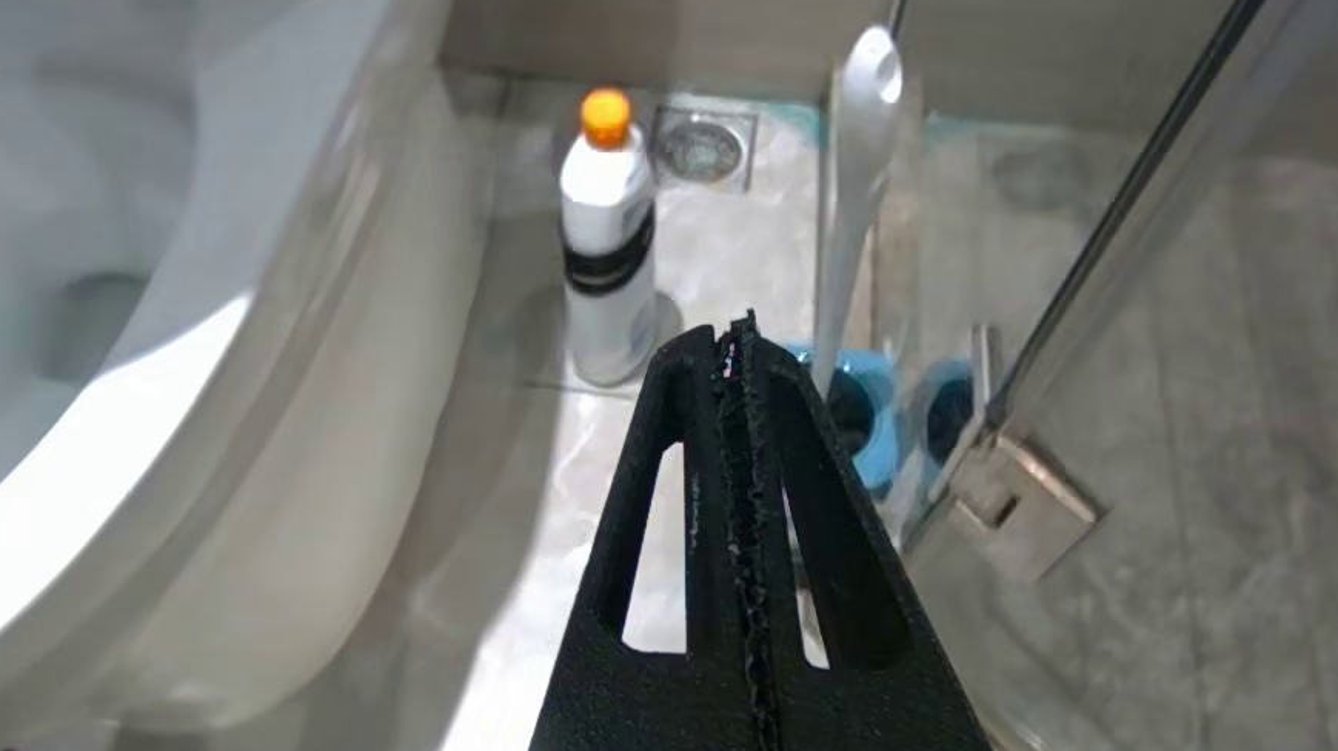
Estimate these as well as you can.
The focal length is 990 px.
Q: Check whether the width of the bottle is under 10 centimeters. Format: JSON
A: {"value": true}
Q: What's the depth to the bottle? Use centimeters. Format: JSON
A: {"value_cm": 64.2}
